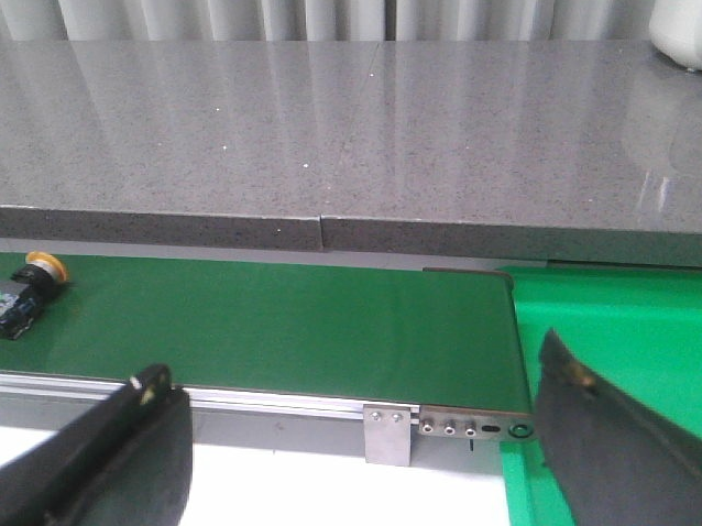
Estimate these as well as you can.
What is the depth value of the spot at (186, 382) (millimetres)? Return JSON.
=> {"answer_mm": 400}
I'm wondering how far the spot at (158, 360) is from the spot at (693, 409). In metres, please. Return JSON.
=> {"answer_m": 0.428}
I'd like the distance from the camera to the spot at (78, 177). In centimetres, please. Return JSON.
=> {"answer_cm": 61.0}
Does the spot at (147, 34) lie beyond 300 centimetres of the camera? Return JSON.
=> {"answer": false}
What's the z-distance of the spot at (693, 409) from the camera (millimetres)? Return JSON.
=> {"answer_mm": 447}
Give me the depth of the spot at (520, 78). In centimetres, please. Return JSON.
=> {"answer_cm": 81.8}
